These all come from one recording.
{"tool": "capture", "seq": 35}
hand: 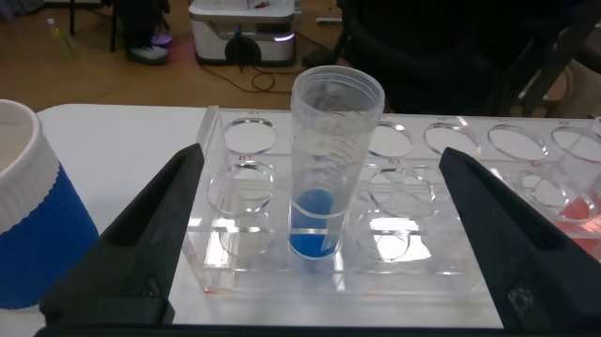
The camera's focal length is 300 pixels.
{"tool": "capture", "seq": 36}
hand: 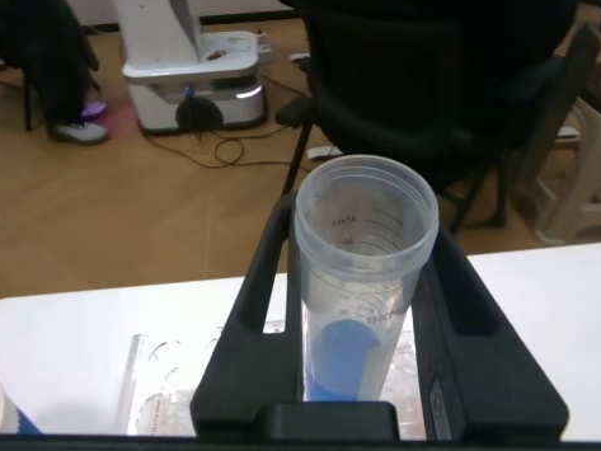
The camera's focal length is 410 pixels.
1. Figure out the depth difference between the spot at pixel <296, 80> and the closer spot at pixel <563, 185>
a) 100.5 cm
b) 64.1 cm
a) 100.5 cm
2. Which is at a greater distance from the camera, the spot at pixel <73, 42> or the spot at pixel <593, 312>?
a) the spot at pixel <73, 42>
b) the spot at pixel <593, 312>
a) the spot at pixel <73, 42>
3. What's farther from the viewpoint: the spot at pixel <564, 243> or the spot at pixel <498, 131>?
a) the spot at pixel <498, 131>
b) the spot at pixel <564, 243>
b) the spot at pixel <564, 243>
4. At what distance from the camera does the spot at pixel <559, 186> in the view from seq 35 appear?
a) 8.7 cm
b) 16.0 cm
b) 16.0 cm
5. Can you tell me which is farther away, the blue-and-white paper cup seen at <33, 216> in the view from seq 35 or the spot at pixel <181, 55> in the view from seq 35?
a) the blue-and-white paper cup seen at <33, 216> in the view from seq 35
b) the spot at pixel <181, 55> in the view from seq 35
b) the spot at pixel <181, 55> in the view from seq 35
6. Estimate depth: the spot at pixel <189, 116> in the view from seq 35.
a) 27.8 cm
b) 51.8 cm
a) 27.8 cm
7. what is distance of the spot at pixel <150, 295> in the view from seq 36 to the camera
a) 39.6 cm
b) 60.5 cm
a) 39.6 cm
